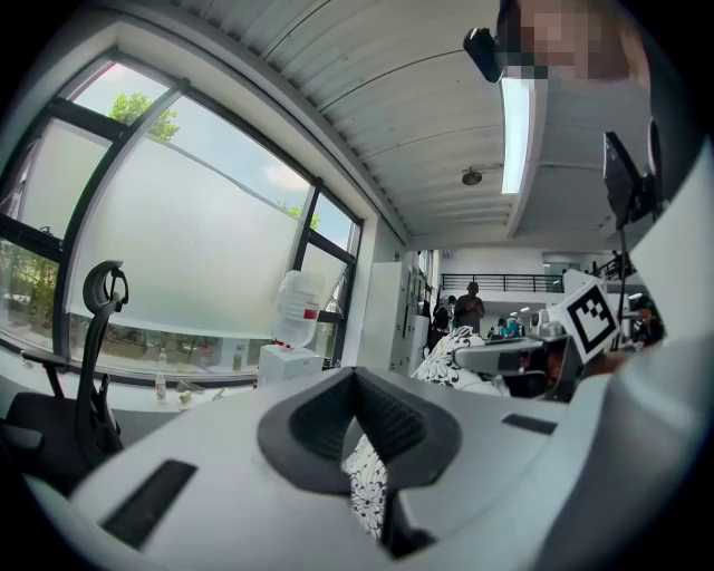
viewer distance to the spot at pixel <238, 276>: 1.17 m
less depth (the spot at pixel <302, 209> vs the spot at pixel <450, 244>): The spot at pixel <302, 209>
the spot at pixel <295, 177> observed depth: 1.51 m
front-most of the spot at pixel <349, 215>, the spot at pixel <370, 151>: The spot at pixel <370, 151>
the spot at pixel <338, 293> depth (from camera): 2.27 m
the spot at pixel <349, 215>–the spot at pixel <370, 151> distance: 0.90 m
the spot at pixel <238, 276> ↔ the spot at pixel <338, 293> distance: 1.31 m
